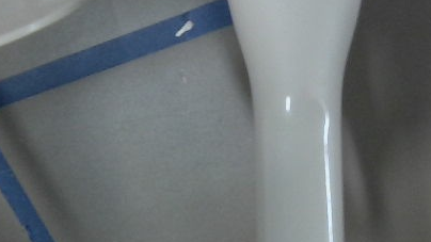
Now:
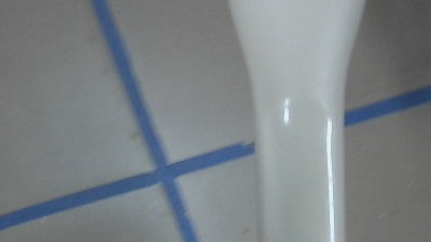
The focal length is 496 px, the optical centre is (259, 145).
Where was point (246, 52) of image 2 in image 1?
moved
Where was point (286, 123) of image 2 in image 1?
moved
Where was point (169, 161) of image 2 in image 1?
out of view
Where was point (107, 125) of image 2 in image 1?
out of view
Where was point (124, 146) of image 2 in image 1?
out of view
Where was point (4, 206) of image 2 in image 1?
out of view
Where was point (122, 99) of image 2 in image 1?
out of view
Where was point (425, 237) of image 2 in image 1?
out of view
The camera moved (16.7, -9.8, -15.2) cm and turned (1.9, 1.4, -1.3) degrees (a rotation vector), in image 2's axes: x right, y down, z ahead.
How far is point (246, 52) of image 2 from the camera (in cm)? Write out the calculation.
Match in image 1: it moved, so can't triangulate
Depth ≈ 12.8 cm
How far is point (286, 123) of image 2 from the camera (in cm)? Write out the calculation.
Match in image 1: it moved, so can't triangulate
Depth ≈ 12.4 cm
